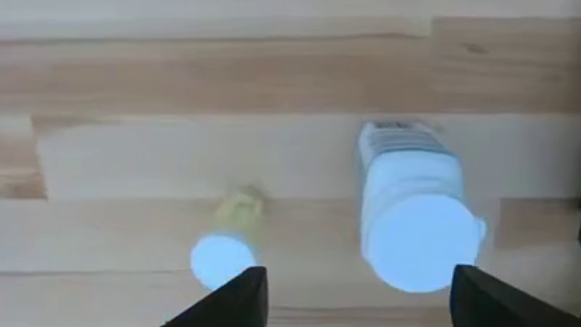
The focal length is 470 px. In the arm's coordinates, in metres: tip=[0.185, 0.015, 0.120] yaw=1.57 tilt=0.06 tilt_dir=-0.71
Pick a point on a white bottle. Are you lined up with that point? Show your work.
White bottle: pixel (412, 219)
Where the gripper would land: (350, 139)
Gap right in the image ≈ 0.018 m
Gap up in the image ≈ -0.005 m
Image right, in the arm's axes = (cos(yaw), sin(yaw)) = (cos(1.57), sin(1.57)) = (0.001, 1.000)
Image up, in the arm's axes = (-sin(yaw), cos(yaw)) = (-1.000, 0.001)
Move = gap right × image right + gap up × image up = 0.018 × (0.001, 1.000) + (-0.005) × (-1.000, 0.001) = (0.005, 0.018) m
Goal = tip + move = (0.185, 0.015) + (0.005, 0.018) = (0.190, 0.033) m
Distance to move = √(0.005² + 0.018²) = 0.019 m
Lined up (within 0.02 m)? 0.019 < 0.02, so yes
